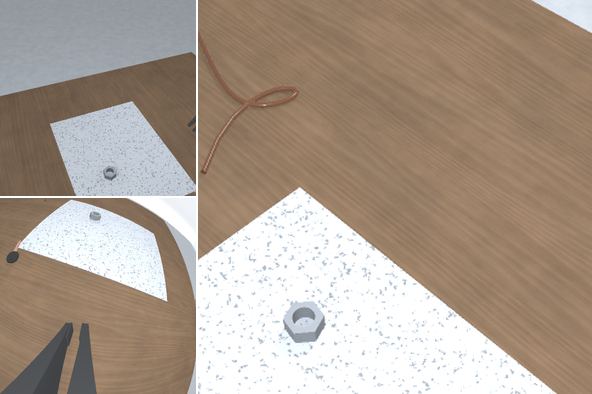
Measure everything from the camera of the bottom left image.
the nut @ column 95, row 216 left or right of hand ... right
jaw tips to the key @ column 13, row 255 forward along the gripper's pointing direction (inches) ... 1.7
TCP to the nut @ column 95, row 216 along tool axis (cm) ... 15.2
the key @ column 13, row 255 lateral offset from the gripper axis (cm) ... 11.2 to the left
